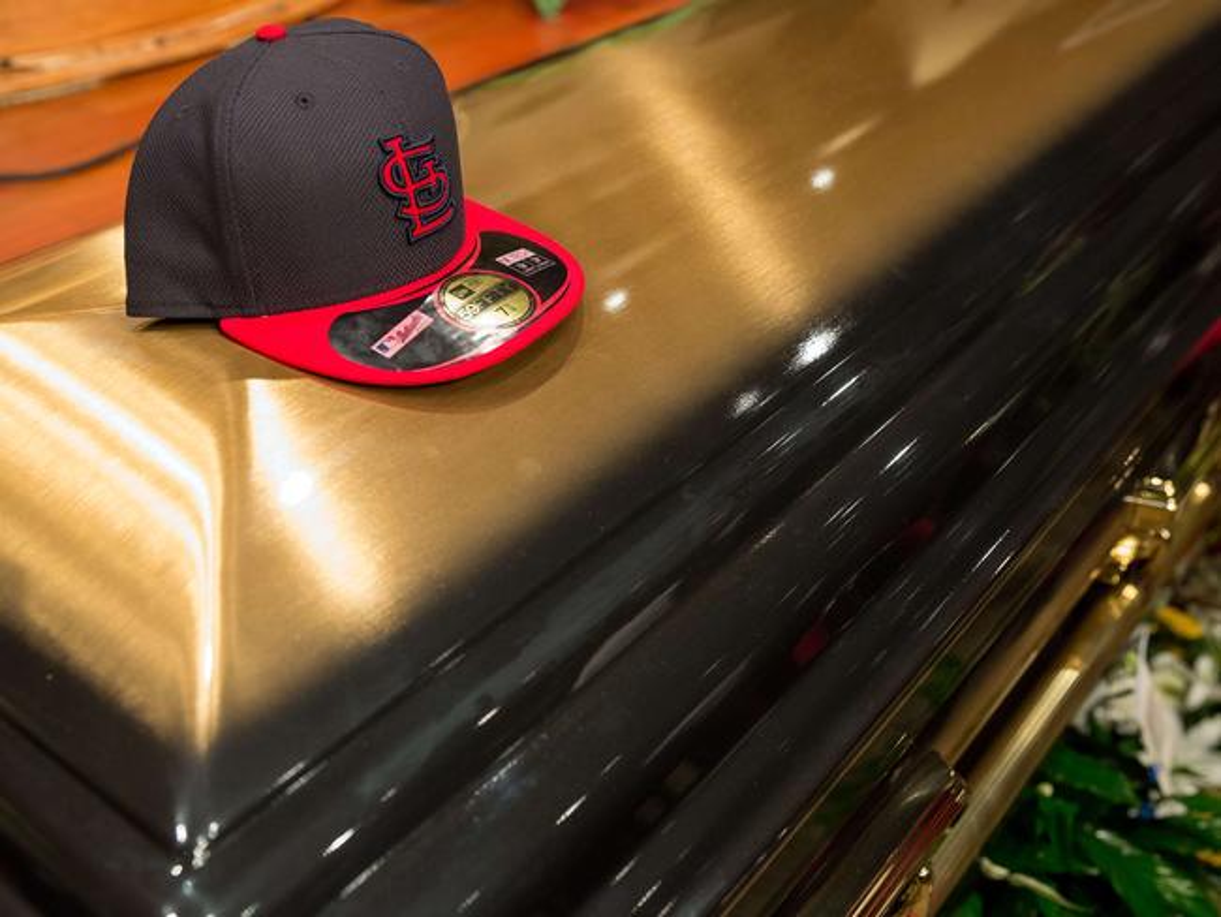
Depth comparison of the spot at (106,49) and the baseball cap @ (335,215): the farther is the spot at (106,49).
The distance of the spot at (30,51) from the baseball cap @ (335,215) is about 0.6 m.
Of the two, the embroidered red logo @ (417,185) and the spot at (1135,32), the farther is the spot at (1135,32).
The spot at (30,51) lies at roughly 1.4 m from the camera.
Measured from the camera, the spot at (917,76) is 1.3 m away.
